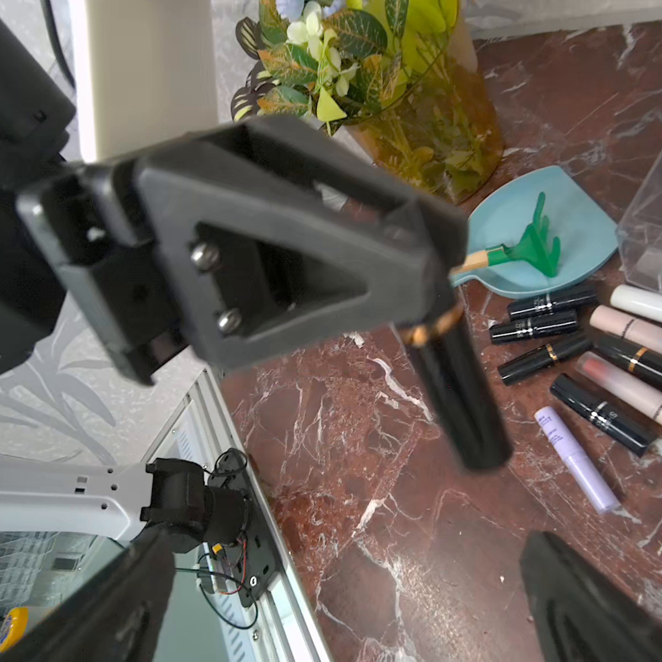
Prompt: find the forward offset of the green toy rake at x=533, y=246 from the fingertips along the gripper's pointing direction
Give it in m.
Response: 0.327 metres.

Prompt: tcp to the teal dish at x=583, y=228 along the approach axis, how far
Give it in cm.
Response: 31.5 centimetres.

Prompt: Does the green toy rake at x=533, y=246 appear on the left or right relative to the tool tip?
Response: Right.

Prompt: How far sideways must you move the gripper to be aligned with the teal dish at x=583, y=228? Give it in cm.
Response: Right 23.5 centimetres.

